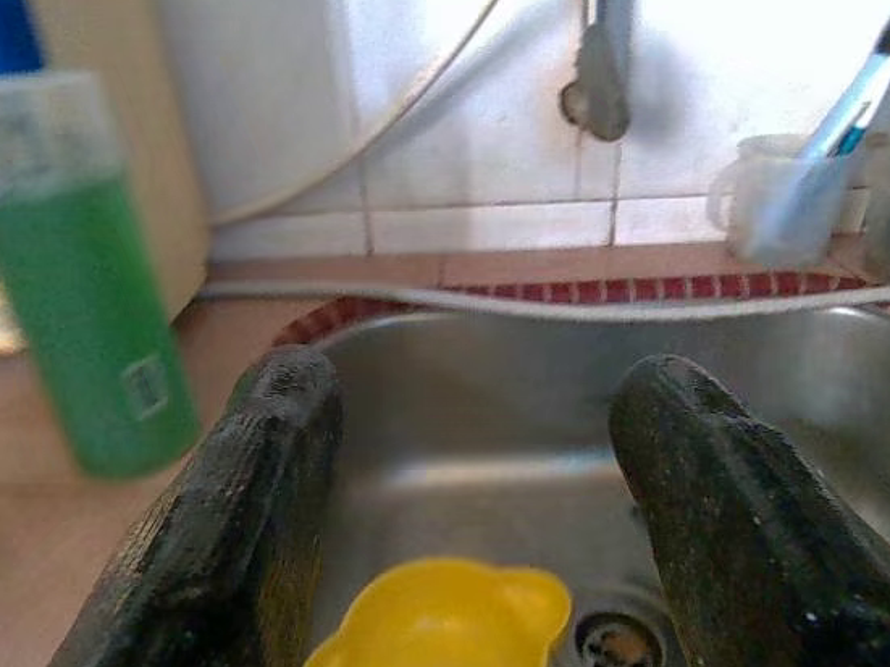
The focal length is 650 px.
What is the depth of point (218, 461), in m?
0.069
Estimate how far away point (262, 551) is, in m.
0.062
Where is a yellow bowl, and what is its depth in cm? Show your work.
Position in the image: (435, 646)
Endpoints: (323, 642), (558, 642)
Apparent size = 558 - 323 = 235 px
Physical size: about 11.7 cm
Depth = focal length * physical size / apparent size = 650 * 11.7 / 235 = 32.4 cm
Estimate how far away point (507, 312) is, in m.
0.428
